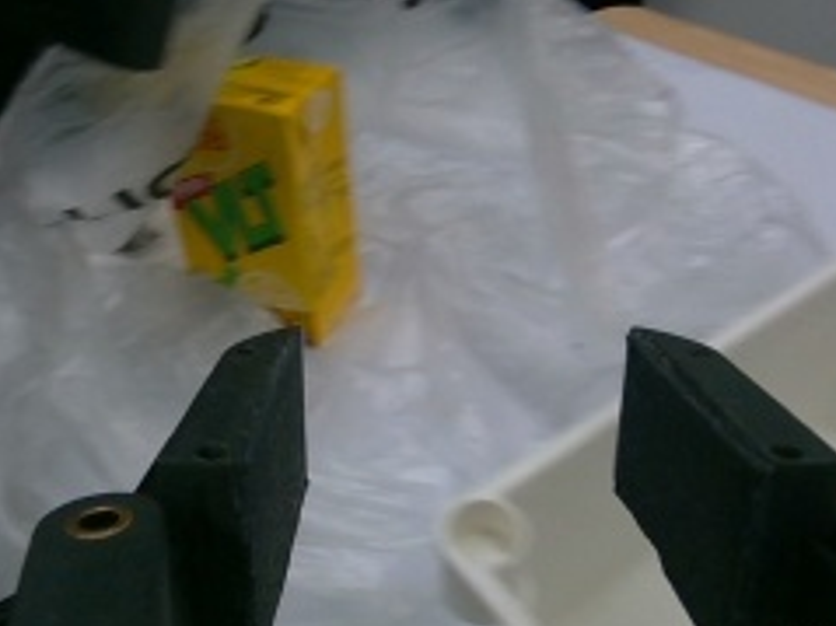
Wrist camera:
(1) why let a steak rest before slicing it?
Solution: Resting helps the meat hold on to its juices, so less runs out when you cut it.
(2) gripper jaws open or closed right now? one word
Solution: Open
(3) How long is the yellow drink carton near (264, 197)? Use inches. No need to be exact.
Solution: 4 inches
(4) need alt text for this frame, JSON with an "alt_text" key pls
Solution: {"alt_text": "Wrist-camera view of a yellow carton with green lettering beyond two dark gripper jaws, with an off-white container at the lower right"}
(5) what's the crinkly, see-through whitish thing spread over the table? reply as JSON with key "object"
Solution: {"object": "plastic bag"}
